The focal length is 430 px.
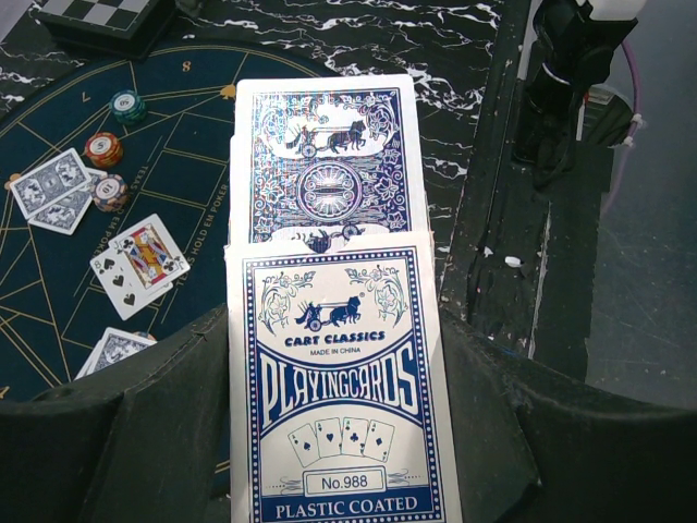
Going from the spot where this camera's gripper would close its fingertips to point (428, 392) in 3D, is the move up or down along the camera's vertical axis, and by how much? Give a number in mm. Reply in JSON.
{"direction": "down", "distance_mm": 19}

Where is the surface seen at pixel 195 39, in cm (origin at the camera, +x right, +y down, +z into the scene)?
(-20.8, -32.2, 60.5)

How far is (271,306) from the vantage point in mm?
131

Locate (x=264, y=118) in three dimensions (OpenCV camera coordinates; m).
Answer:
(-0.027, -0.052, 0.150)

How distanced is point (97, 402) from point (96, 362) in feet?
1.340

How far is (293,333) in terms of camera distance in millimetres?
129

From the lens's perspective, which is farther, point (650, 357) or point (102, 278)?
point (102, 278)

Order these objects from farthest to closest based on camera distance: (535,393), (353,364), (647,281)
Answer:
(647,281) → (353,364) → (535,393)

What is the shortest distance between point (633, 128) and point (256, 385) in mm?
594

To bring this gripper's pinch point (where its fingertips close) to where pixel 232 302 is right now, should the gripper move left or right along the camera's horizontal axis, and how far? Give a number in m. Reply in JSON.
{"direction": "left", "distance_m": 0.032}

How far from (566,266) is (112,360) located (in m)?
0.480

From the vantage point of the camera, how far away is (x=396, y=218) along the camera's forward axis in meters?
0.139

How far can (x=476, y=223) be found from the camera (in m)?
0.488

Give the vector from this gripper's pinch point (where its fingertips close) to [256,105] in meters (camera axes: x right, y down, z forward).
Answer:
(-0.028, -0.075, 0.002)

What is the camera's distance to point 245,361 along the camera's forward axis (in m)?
0.127

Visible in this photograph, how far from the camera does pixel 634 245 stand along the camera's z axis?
1.532ft

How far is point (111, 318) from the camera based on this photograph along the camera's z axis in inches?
17.89

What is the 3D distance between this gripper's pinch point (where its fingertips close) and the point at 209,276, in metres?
0.349

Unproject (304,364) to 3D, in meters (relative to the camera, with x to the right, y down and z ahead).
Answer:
(-0.011, 0.029, 0.126)

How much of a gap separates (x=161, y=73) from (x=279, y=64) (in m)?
0.163

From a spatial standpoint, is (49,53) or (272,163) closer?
(272,163)

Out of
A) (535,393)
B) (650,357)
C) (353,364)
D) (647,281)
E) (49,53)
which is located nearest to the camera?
(535,393)

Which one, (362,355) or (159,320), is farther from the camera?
(159,320)

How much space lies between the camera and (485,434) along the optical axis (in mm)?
96

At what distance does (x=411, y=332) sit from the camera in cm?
12.8

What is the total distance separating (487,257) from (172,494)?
1.417 ft

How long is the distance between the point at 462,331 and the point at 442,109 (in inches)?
19.33
